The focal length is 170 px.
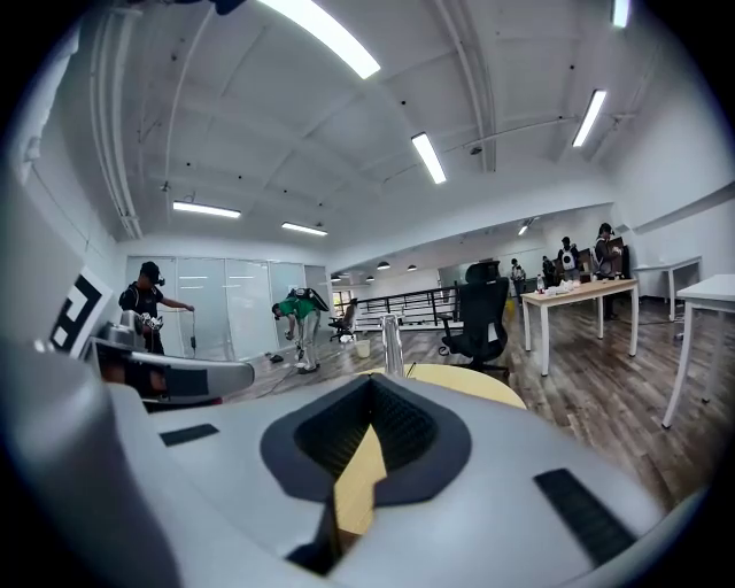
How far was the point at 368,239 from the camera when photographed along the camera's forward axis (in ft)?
16.39

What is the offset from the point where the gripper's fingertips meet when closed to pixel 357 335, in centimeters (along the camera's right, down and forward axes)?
(-33.0, 130.3, 475.2)

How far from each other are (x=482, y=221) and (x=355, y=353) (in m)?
3.85

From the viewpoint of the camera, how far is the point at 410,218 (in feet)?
13.76

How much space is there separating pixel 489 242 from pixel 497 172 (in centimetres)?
259.4

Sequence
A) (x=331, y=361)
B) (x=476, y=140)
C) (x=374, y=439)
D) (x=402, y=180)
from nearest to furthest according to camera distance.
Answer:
(x=374, y=439)
(x=476, y=140)
(x=331, y=361)
(x=402, y=180)

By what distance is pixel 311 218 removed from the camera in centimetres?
473.7

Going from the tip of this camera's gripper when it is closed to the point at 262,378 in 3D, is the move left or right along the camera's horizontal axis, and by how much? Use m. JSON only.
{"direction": "left", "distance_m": 1.693}

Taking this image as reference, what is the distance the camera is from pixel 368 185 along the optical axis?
3.75m

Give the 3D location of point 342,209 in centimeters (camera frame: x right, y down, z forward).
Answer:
(-77.6, -230.9, 475.0)

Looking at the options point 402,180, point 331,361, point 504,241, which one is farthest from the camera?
point 504,241

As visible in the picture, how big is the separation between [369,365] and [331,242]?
461.4cm

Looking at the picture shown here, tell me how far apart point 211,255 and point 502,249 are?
8057 mm

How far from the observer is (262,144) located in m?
2.13

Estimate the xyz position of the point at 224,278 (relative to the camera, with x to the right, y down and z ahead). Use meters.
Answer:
(-3.290, -0.233, 3.253)

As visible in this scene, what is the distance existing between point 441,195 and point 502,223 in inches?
60.20

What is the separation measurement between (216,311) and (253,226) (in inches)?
91.86

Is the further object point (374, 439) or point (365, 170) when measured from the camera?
point (365, 170)

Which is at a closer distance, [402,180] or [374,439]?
[374,439]

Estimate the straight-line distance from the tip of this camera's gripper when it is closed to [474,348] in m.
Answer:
1.57

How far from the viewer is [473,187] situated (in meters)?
3.23

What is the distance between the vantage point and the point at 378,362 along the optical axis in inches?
100.69

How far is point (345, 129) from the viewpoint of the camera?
223.5 cm

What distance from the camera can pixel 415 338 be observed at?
362.0 cm

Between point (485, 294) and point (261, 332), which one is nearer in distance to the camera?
point (485, 294)

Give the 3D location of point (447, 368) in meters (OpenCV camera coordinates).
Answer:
(0.286, 0.292, 0.573)

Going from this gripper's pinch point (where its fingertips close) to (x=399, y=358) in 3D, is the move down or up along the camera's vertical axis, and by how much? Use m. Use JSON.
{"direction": "down", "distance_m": 0.110}
